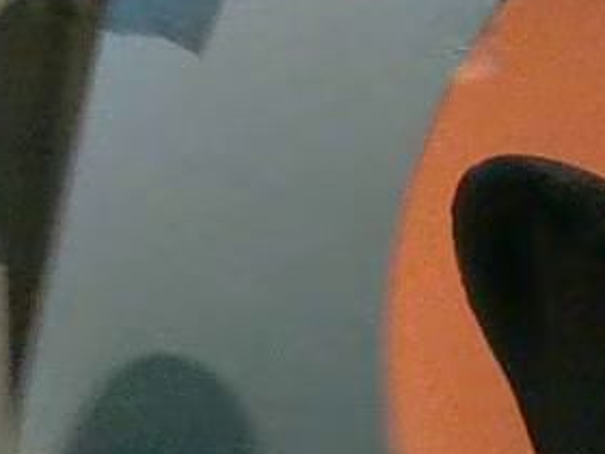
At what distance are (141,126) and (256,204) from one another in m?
0.108

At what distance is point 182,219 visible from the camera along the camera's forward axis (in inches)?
24.66

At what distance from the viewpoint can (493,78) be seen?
25.3 centimetres

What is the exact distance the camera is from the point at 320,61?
0.524m

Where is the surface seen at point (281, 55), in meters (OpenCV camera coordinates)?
(-0.012, -0.101, 0.516)

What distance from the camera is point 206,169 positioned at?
0.588 meters

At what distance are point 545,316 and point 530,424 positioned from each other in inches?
0.48

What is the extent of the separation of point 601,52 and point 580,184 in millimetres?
168

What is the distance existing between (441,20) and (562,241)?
439 millimetres

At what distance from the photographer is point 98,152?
1.857ft

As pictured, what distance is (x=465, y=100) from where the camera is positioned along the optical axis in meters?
0.255

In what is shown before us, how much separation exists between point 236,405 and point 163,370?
8.9 cm

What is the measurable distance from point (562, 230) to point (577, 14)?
17.5cm

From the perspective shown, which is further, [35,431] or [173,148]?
[35,431]

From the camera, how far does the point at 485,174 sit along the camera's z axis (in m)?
0.105

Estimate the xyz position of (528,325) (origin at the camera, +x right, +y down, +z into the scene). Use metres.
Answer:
(0.023, 0.010, 0.097)

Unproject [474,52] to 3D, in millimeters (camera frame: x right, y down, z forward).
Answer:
(48, -49, 253)

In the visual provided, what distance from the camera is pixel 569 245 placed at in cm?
8.8

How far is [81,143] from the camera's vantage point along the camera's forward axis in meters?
0.560
